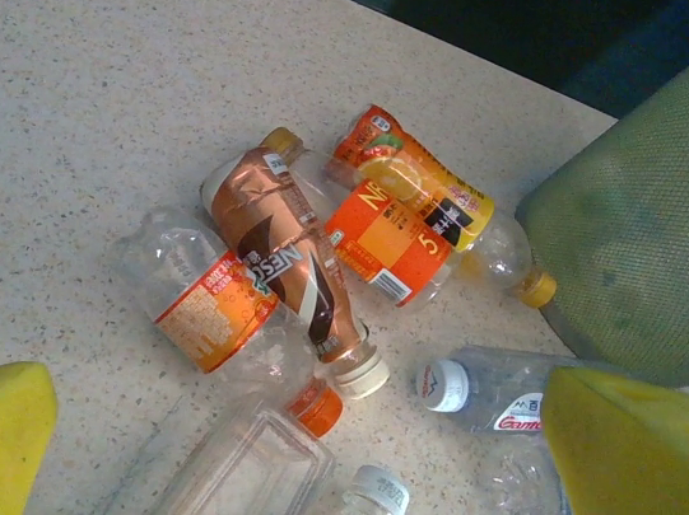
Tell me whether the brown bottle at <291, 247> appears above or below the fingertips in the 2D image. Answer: The brown bottle at <291, 247> appears above the fingertips in the 2D image.
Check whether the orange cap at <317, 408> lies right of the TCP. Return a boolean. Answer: true
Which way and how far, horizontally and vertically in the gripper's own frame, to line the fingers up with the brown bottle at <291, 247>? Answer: In the gripper's frame, pointing the fingers straight at the brown bottle at <291, 247> calls for a shift of 0.004 metres to the left and 0.080 metres down.
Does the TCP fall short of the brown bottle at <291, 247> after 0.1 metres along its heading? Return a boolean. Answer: true
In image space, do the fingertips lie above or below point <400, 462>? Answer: In the image, the fingertips are above point <400, 462>.
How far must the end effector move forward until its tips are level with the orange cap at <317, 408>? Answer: The axial distance from the jaws to the orange cap at <317, 408> is 0.127 metres.
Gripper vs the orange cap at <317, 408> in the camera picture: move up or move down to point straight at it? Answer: The gripper, to aim squarely at the orange cap at <317, 408>, must move in the image down.
